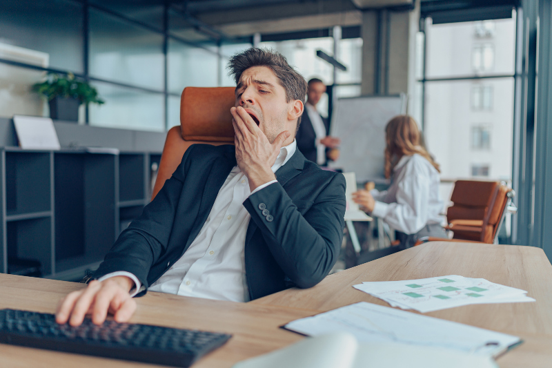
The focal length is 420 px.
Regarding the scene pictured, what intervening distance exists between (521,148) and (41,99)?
15.6ft

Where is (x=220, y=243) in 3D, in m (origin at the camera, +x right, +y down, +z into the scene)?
(-0.16, 0.17, 1.24)

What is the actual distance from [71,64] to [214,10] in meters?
3.46

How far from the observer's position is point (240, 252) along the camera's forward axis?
1.21 meters

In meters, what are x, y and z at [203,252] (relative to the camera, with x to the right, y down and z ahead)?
(-0.22, 0.21, 1.27)

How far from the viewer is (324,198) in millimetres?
1230

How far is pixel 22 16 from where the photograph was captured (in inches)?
160

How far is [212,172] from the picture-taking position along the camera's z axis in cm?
138

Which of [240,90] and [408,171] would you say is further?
[408,171]

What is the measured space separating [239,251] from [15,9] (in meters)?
4.11

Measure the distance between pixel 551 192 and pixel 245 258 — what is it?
6.78 feet

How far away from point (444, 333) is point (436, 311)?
13 cm

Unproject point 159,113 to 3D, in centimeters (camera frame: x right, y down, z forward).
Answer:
(-173, -105, 629)

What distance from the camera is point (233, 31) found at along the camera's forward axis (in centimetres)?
784

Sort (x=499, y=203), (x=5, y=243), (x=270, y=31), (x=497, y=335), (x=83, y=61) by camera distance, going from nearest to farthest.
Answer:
(x=497, y=335) → (x=499, y=203) → (x=5, y=243) → (x=83, y=61) → (x=270, y=31)

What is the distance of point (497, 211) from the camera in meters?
2.43

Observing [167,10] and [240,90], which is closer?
[240,90]

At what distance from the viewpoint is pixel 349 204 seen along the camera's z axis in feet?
8.28

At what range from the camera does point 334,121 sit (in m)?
5.84

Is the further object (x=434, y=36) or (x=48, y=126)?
(x=434, y=36)

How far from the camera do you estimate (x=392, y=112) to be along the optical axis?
555 cm

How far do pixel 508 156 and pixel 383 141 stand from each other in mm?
2693

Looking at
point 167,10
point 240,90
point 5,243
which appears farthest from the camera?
point 167,10
